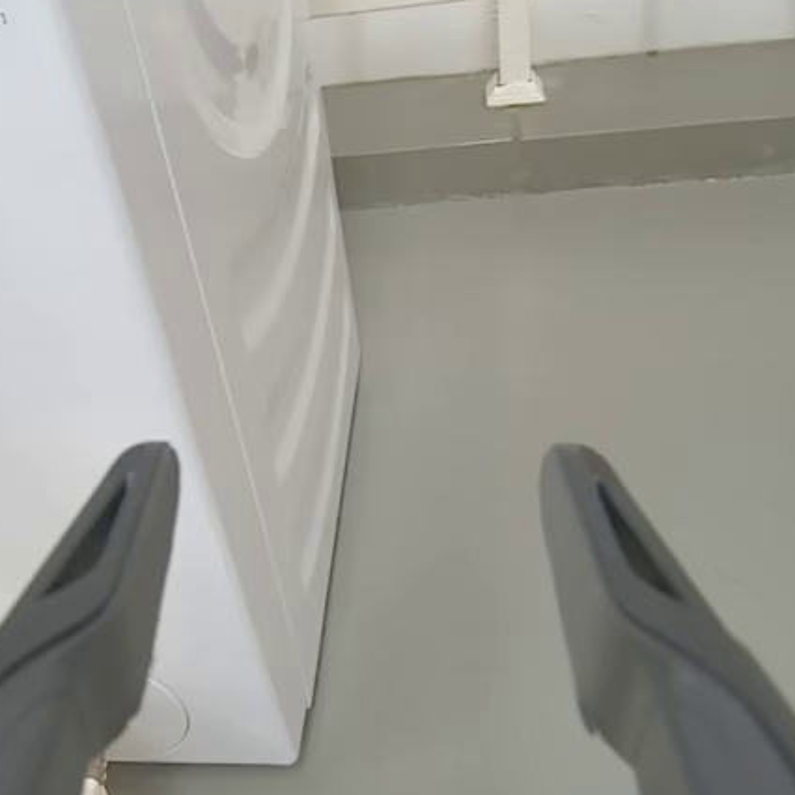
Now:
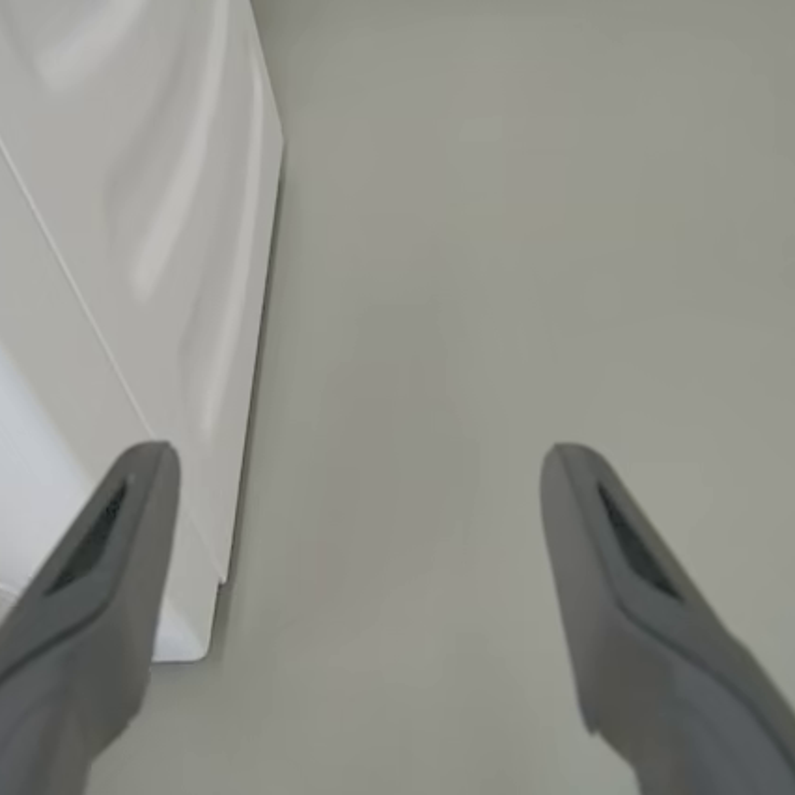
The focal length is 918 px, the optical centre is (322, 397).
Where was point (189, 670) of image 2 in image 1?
[277, 778]
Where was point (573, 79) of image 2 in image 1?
[598, 321]
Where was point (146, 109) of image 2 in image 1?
[287, 352]
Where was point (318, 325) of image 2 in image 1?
[386, 509]
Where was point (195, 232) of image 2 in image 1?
[308, 437]
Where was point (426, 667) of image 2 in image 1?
[468, 789]
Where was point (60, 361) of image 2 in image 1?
[240, 532]
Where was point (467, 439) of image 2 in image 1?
[505, 611]
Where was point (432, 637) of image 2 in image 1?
[473, 766]
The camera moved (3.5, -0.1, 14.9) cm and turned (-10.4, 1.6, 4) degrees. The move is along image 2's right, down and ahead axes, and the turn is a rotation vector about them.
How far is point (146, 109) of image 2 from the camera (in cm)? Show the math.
Match in image 1: (287, 352)
Lens distortion: small
Without the rotation = (287, 352) rotated by (10.4, -1.6, -4) degrees = (251, 185)
Shift in x = 251 - 146 = 105 px
Pixels from centre = 251 - 322 = -71 px
Depth = (focal length · move right - pixels from centre · move ahead) / shift = (918 · 3.5 - (-71) · 14.9) / 105 = (3213 - (-1057.9)) / 105 = 4270.9 / 105 = 40.7 cm
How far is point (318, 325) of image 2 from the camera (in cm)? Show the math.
Match in image 1: (386, 509)
Lens distortion: small
Without the rotation = (386, 509) rotated by (10.4, -1.6, -4) degrees = (362, 338)
Shift in x = 362 - 318 = 44 px
Pixels from centre = 362 - 322 = 40 px
Depth = (focal length · move right - pixels from centre · move ahead) / shift = (918 · 3.5 - 40 · 14.9) / 44 = (3213 - 596) / 44 = 2617 / 44 = 59.5 cm
